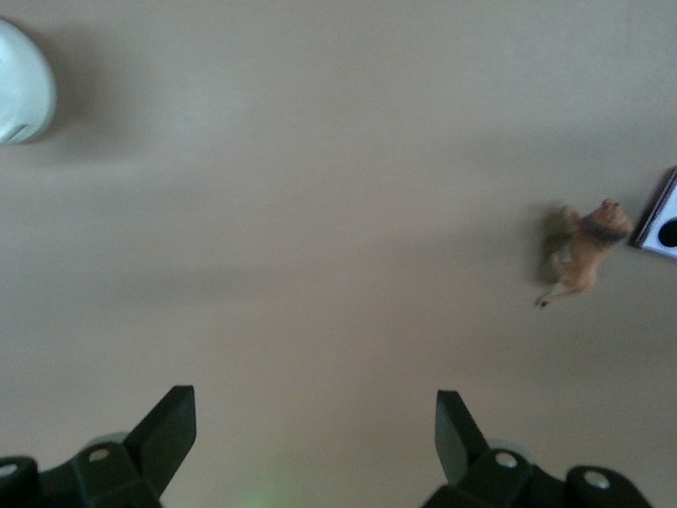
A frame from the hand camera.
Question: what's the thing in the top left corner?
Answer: a white rounded object, partly cut off

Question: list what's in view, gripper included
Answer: toy animal, white rounded object, white object with black spot, black gripper fingers

Question: Is the distance from the camera to the lion at (x=582, y=249) smaller than the distance from the camera to the spot at (x=551, y=396)?
Answer: Yes.

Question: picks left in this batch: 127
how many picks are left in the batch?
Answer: There are 127 picks left in the batch.

Question: depth of the point at (x=661, y=217)
Answer in a sentence.
Answer: Along the camera's viewing axis, the point at (x=661, y=217) is 0.399 meters out.

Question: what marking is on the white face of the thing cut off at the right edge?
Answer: It has a solid black round spot on it.

